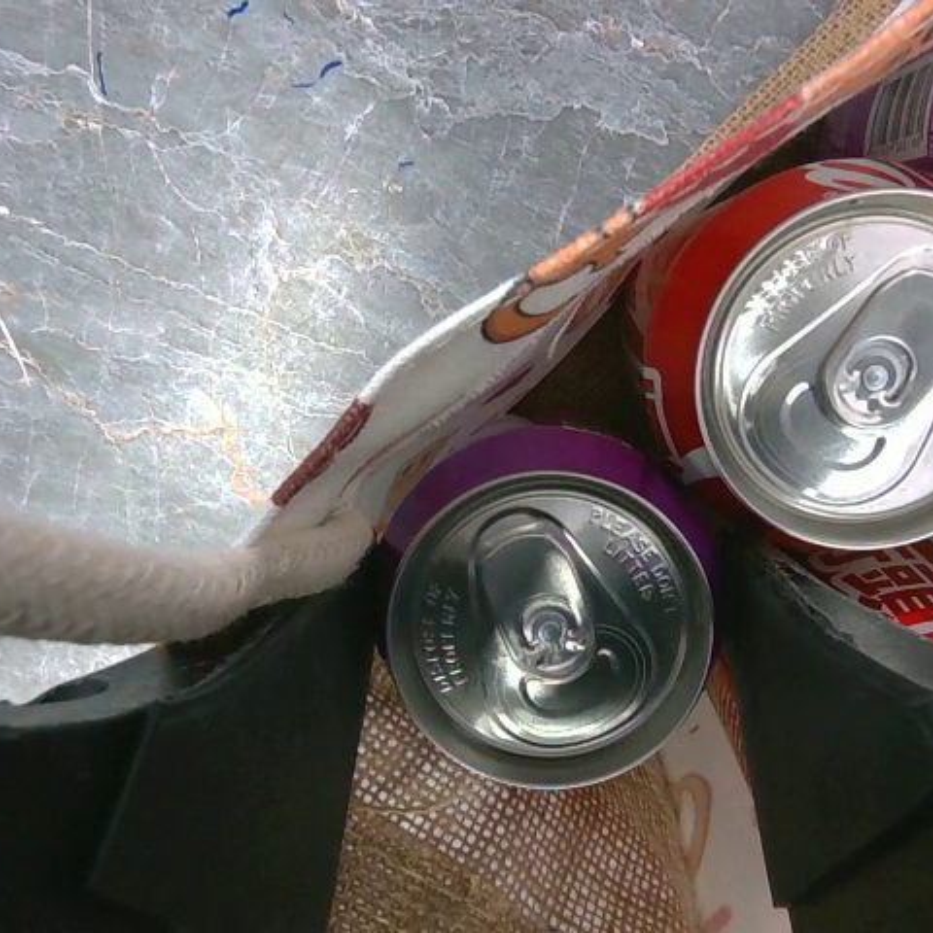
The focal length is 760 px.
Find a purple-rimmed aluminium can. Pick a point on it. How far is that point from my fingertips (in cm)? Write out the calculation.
Where the fingertips would meet: at (550, 555), depth ≈ 14.9 cm
Purple-rimmed aluminium can: at (549, 613), depth ≈ 12.4 cm
Ahead = object depth - fingertip depth = 12.4 - 14.9 = -2.5 cm
Right of the fingertips ≈ 0.0 cm
Down from the fingertips ≈ 0.7 cm
Distance = sqrt(ahead^2 + right^2 + down^2) = sqrt((-2.5)^2 + 0.0^2 + 0.7^2) = 2.6 cm
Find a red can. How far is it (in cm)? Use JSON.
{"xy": [912, 584], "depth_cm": 13.0}
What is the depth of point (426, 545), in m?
0.125
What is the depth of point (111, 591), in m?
0.064
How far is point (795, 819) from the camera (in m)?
0.102
